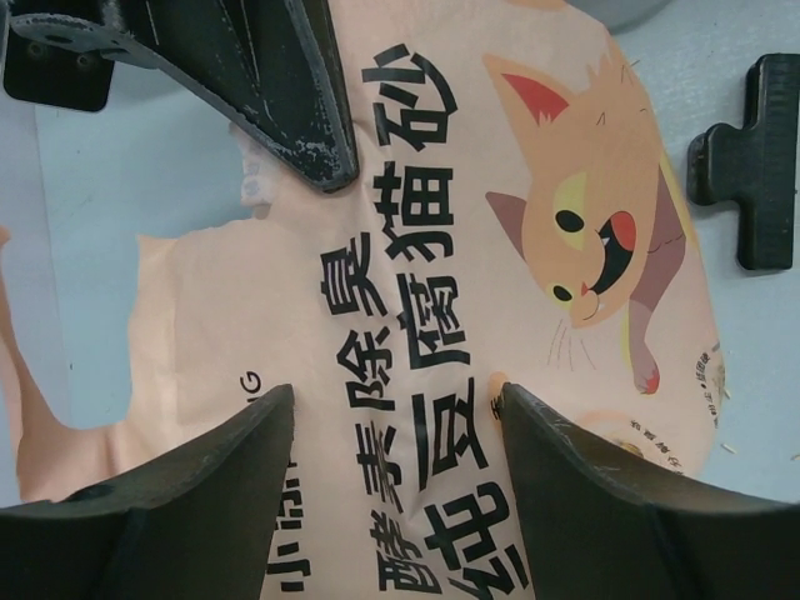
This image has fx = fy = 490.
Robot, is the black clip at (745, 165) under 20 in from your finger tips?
Yes.

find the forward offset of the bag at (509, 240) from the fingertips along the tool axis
1.1 in.

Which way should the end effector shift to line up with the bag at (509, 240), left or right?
Right.

